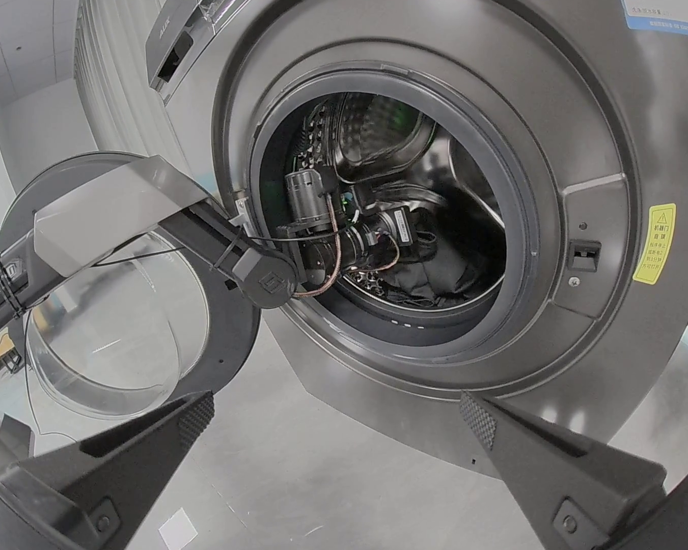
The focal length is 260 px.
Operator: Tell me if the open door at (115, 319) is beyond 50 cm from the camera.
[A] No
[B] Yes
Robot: A
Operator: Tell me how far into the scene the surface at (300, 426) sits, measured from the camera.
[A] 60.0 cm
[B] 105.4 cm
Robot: A
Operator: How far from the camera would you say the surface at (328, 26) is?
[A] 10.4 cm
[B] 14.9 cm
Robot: B
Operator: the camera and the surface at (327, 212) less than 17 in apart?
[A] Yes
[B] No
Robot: A
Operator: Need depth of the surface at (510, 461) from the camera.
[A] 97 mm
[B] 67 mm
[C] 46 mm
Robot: B
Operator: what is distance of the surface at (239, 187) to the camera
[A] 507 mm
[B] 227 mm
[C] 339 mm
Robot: C
